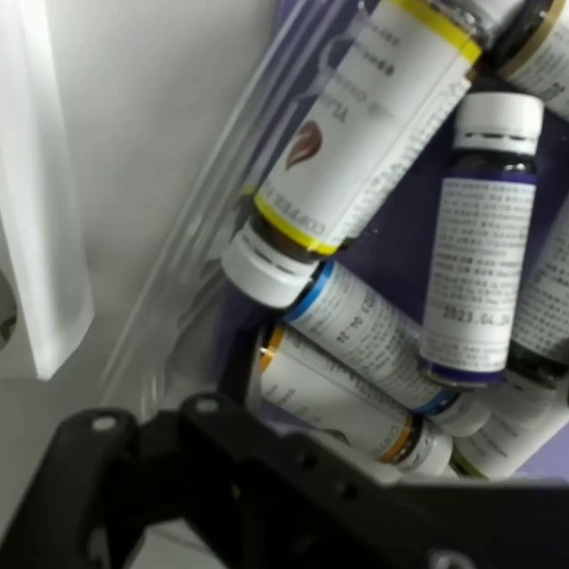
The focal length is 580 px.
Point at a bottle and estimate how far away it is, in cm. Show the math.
Location: (487, 190)
Endpoints: (458, 388), (503, 93)
Size in the image = √((503 − 458)² + (388 − 93)²) = 298 px
True size ≈ 7.6 cm
Depth = focal length × true size ÷ size in the image = 580 × 7.6 ÷ 298 = 14.8 cm
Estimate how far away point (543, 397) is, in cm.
16.5
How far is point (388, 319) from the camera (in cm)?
17.1
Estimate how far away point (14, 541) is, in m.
0.080
